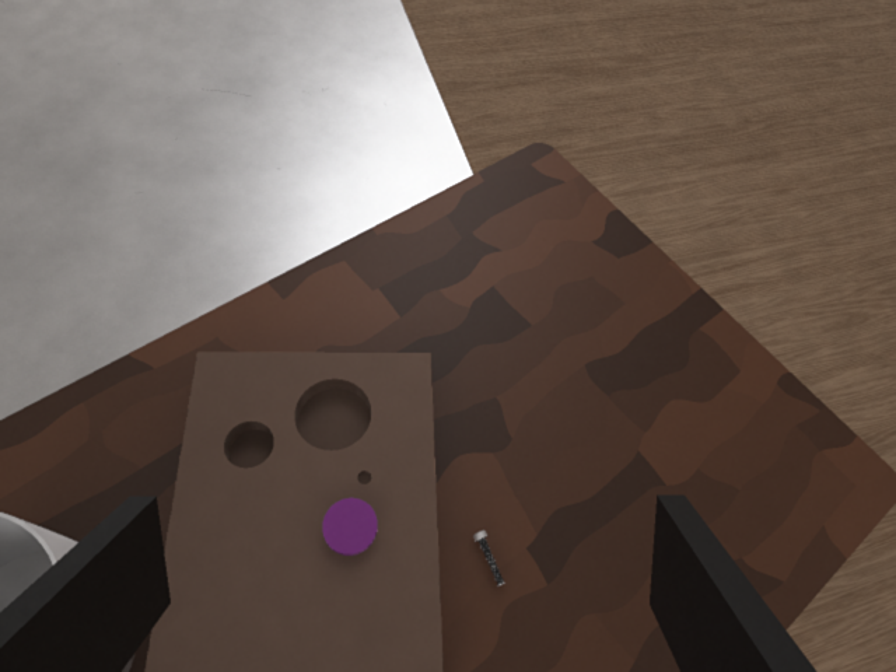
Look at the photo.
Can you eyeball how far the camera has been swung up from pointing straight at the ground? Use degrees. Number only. 29
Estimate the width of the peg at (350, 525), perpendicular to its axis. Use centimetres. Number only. 2.9
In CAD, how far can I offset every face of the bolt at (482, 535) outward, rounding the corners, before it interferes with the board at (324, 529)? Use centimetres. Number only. 2.1
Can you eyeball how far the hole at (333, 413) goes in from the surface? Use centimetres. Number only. 1.5
